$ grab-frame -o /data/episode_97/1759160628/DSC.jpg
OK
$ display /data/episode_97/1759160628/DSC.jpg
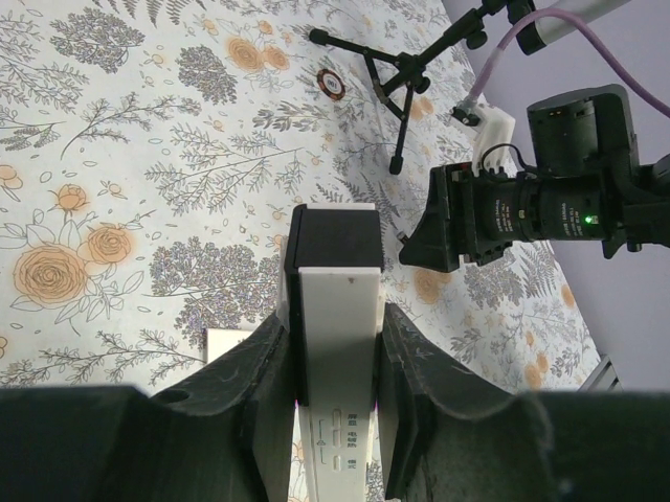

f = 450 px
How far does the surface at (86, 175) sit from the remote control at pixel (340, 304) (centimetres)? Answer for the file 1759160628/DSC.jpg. 28.8 cm
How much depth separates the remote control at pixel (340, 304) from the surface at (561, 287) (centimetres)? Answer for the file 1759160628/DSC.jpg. 63.7 cm
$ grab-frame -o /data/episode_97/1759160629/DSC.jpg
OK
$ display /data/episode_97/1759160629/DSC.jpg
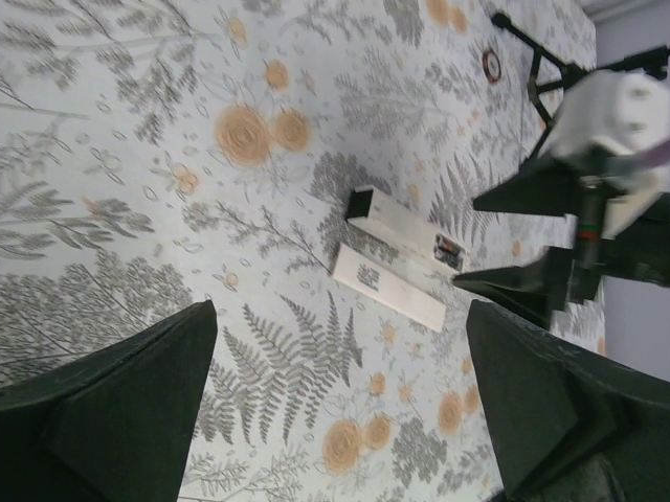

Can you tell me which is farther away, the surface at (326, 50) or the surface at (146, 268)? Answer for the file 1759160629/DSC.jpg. the surface at (326, 50)
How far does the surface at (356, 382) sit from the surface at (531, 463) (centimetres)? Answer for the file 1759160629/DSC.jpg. 26.7 cm
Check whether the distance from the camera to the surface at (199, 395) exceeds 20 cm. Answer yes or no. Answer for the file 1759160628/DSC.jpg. no
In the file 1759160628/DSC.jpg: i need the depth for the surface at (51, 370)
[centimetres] 27.0 cm
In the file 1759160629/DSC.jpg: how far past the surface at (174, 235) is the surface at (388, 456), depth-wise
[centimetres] 11.5 cm
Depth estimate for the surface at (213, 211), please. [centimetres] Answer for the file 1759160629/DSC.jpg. 27.9 cm
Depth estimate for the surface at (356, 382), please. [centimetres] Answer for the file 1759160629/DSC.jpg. 35.5 cm
